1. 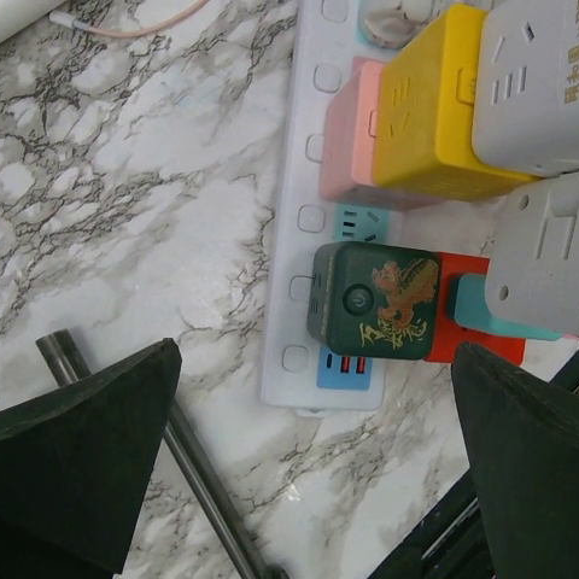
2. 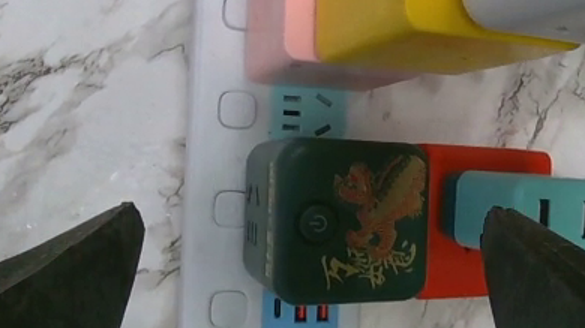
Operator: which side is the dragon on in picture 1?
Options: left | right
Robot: right
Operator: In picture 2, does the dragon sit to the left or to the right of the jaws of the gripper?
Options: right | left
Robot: right
